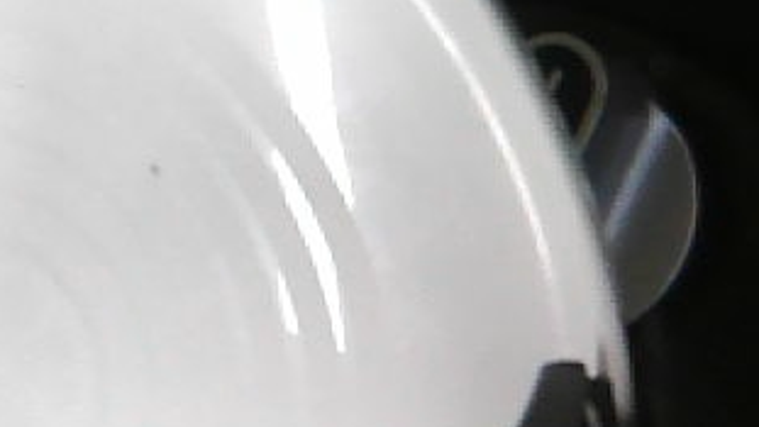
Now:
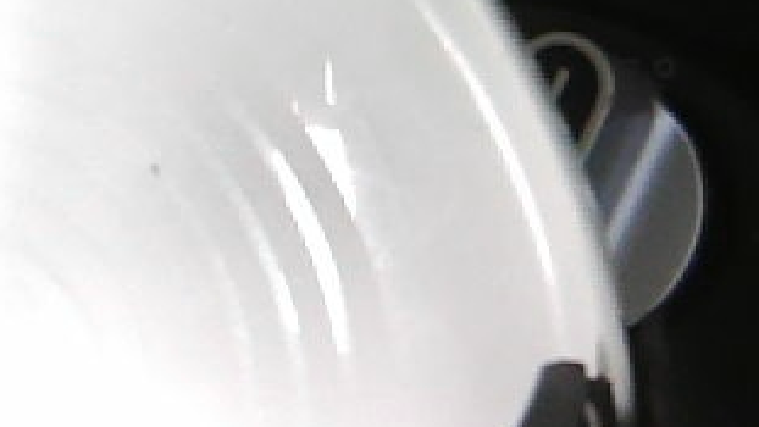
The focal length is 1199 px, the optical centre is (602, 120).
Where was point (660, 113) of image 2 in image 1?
[654, 113]
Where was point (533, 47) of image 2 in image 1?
[531, 46]
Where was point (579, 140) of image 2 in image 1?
[575, 139]
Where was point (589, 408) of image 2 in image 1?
on the gripper
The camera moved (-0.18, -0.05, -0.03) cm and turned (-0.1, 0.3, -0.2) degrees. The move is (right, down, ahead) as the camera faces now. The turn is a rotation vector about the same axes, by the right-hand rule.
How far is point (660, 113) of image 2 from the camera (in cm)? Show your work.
In image 1: (654, 113)
Lens distortion: small
Corrected for the turn = (654, 113) rotated by (0.1, -0.3, 0.2) degrees = (648, 111)
Disparity in x = 648 - 660 = -12 px
Pixels from centre = 648 - 602 = 46 px
Depth = (focal length · move right - pixels from centre · move ahead) / disparity = (1199 · (-0.18) - 46 · (-0.03)) / (-12) = (-215.82 - (-1.38)) / (-12) = -214.44 / (-12) = 17.9 cm
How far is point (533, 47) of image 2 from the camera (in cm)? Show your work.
In image 1: (531, 46)
Lens distortion: small
Corrected for the turn = (531, 46) rotated by (0.1, -0.3, 0.2) degrees = (525, 44)
Disparity in x = 525 - 533 = -8 px, too small to triangulate
Depth by eye ≈ 16.7 cm
